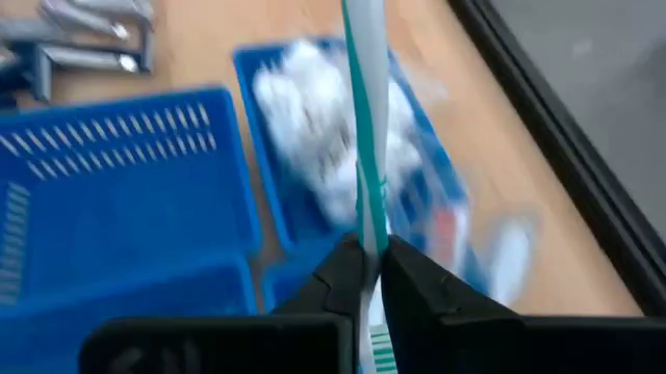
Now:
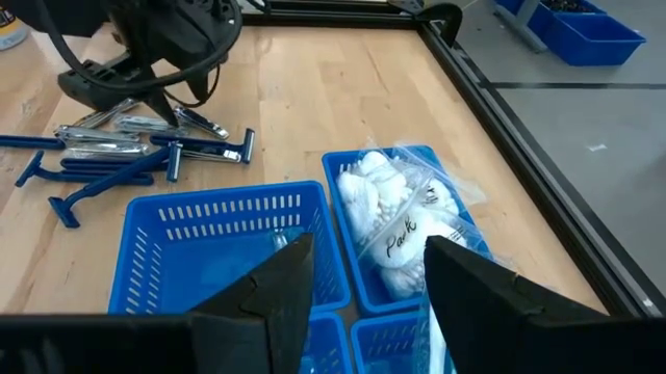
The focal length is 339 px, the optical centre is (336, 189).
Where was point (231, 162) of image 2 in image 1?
[127, 72]
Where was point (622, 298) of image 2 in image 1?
[605, 209]
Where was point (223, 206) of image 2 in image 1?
[96, 127]
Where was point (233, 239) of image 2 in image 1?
[130, 171]
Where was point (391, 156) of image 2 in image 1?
[329, 48]
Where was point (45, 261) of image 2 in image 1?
out of view
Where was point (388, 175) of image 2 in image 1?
[321, 72]
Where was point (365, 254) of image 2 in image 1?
[293, 178]
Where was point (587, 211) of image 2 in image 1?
[566, 118]
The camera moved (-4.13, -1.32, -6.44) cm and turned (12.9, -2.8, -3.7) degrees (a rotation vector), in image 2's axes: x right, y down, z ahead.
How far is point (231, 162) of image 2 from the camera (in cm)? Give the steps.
Match in image 1: (127, 72)
Lens distortion: small
Corrected for the turn = (127, 72) rotated by (-12.9, 2.8, 3.7) degrees = (164, 143)
Disparity in x = 164 - 231 = -67 px
Pixels from centre = 164 - 336 = -172 px
Depth = (focal length * move right - pixels from centre * move ahead) / disparity = (339 * (-4.13) - (-172) * (-6.44)) / (-67) = (-1400.07 - 1107.68) / (-67) = -2507.75 / (-67) = 37.4 cm
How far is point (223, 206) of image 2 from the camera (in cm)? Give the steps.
Match in image 1: (96, 127)
Lens distortion: small
Corrected for the turn = (96, 127) rotated by (-12.9, 2.8, 3.7) degrees = (126, 191)
Disparity in x = 126 - 223 = -97 px
Pixels from centre = 126 - 336 = -210 px
Depth = (focal length * move right - pixels from centre * move ahead) / disparity = (339 * (-4.13) - (-210) * (-6.44)) / (-97) = (-1400.07 - 1352.4) / (-97) = -2752.47 / (-97) = 28.4 cm
